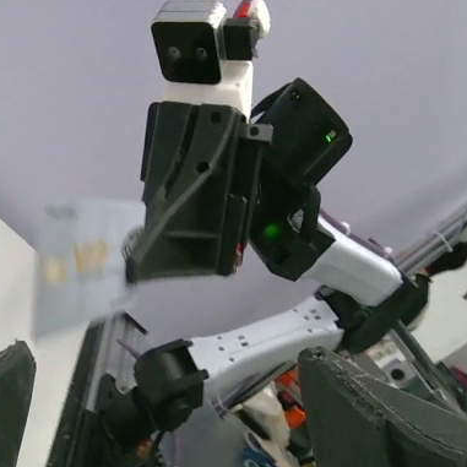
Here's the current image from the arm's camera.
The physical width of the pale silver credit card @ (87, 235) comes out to 4.5 centimetres.
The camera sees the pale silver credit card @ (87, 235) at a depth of 23.5 centimetres.
